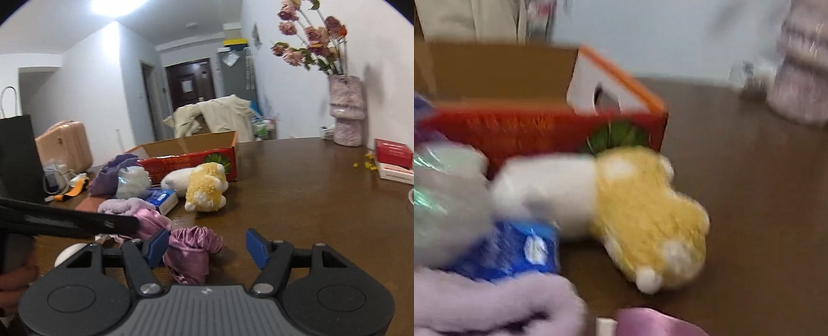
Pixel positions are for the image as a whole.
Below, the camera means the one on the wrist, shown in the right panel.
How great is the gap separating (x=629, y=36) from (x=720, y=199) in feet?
3.62

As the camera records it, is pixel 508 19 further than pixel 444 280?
Yes

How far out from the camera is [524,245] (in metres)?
0.25

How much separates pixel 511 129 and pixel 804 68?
1.756 feet

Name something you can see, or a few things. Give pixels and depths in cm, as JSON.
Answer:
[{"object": "brown table", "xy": [804, 231], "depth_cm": 38.0}]

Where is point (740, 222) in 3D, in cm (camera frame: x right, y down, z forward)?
(9.4, 4.2, 37.4)

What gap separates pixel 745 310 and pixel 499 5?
976 mm

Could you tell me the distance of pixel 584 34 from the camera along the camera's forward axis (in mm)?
1726

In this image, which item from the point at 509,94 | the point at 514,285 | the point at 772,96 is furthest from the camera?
the point at 772,96

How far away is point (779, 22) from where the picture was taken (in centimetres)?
88.1

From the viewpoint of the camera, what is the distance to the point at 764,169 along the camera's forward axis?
1.617 feet

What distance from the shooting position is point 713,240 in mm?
341

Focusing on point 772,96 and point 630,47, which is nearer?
point 772,96

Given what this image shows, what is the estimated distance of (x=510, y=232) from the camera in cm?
25.7

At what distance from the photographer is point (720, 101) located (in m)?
0.71

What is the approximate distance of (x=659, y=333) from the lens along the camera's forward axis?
0.520ft

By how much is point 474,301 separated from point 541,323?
0.03 meters

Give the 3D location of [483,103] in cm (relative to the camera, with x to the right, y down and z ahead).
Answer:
(-14.9, -7.4, 51.1)
